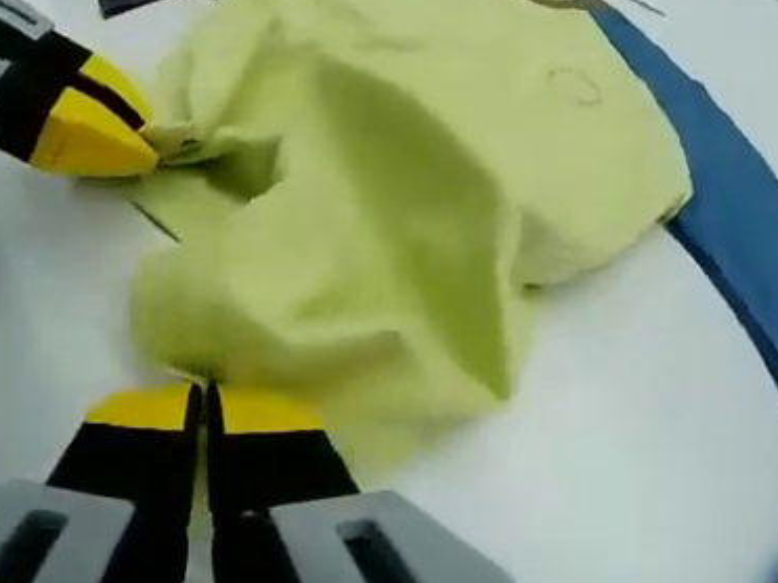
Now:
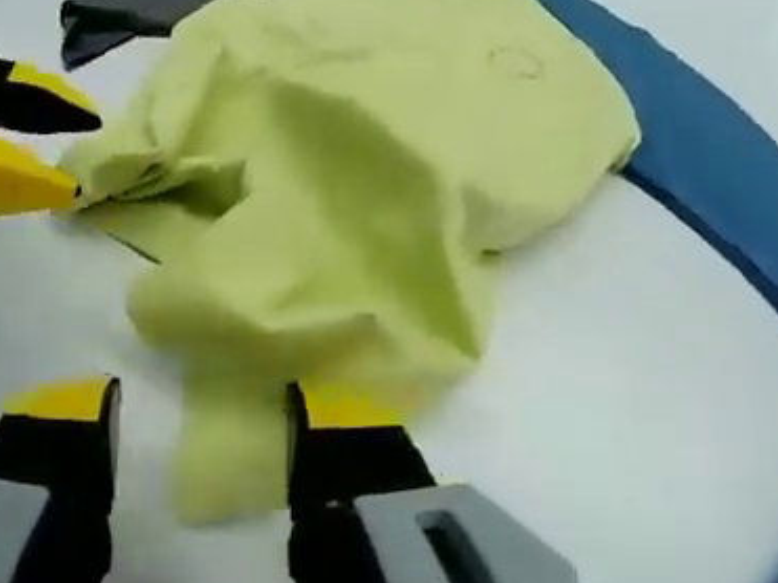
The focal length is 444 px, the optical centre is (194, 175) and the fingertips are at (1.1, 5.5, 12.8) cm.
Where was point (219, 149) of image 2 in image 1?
[255, 122]
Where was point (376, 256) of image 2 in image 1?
[410, 268]
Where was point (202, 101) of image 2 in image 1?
[246, 70]
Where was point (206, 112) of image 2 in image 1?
[249, 81]
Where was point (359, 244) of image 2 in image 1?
[394, 250]
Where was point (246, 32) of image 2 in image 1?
[300, 3]
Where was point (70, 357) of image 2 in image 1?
[70, 331]
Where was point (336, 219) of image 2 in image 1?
[371, 217]
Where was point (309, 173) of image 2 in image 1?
[347, 159]
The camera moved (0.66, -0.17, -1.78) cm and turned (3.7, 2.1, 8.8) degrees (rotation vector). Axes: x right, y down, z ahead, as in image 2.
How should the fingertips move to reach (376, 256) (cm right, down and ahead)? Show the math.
In image 1: (410, 268)
Lens distortion: too large to triangulate
Depth by eye ≈ 13.4 cm
Right of the camera ≈ 5.9 cm
Down from the camera ≈ 2.6 cm
From the fingertips = (right, down, depth) - fingertips = (5.9, 2.6, 13.4) - (1.1, 5.5, 12.8) = (4.8, -2.9, 0.6) cm
Between the fingers? no
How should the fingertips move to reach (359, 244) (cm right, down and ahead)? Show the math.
In image 1: (394, 250)
Lens distortion: too large to triangulate
Depth by eye ≈ 14.1 cm
Right of the camera ≈ 5.6 cm
Down from the camera ≈ 2.3 cm
From the fingertips = (right, down, depth) - fingertips = (5.6, 2.3, 14.1) - (1.1, 5.5, 12.8) = (4.5, -3.2, 1.3) cm
Between the fingers? no
